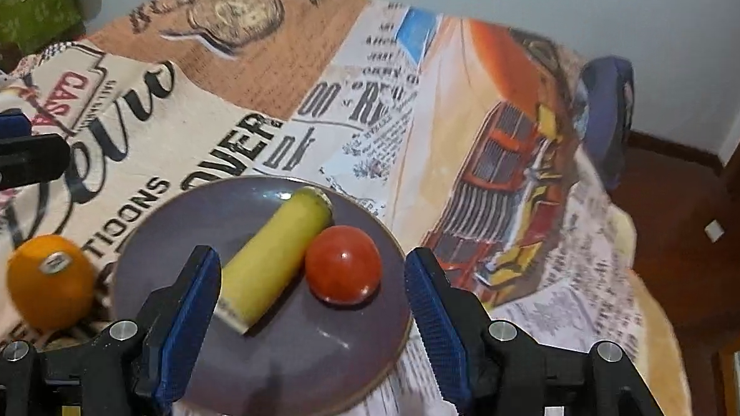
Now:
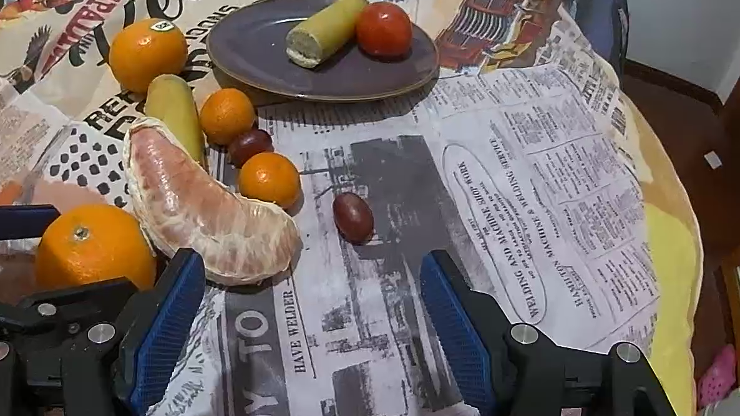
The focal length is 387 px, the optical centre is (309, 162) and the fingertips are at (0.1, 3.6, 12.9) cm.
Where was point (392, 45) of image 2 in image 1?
[349, 296]
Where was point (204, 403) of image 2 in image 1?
out of view
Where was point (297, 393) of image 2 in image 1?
out of view
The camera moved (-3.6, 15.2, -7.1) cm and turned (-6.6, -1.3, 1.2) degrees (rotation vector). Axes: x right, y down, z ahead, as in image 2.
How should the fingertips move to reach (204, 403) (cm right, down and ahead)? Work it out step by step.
Same point in image 1: out of view, so can't triangulate
Estimated depth ≈ 13.8 cm
Right of the camera ≈ -4.5 cm
Down from the camera ≈ 10.4 cm
Offset = (right, down, depth) - fingertips = (-4.5, 10.4, 13.8) - (0.1, 3.6, 12.9) = (-4.6, 6.8, 0.9) cm
Between the fingers? no
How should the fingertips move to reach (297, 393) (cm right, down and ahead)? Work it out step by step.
Same point in image 1: out of view, so can't triangulate
Estimated depth ≈ 14.7 cm
Right of the camera ≈ -0.5 cm
Down from the camera ≈ 10.1 cm
Offset = (right, down, depth) - fingertips = (-0.5, 10.1, 14.7) - (0.1, 3.6, 12.9) = (-0.6, 6.5, 1.8) cm
Between the fingers? no
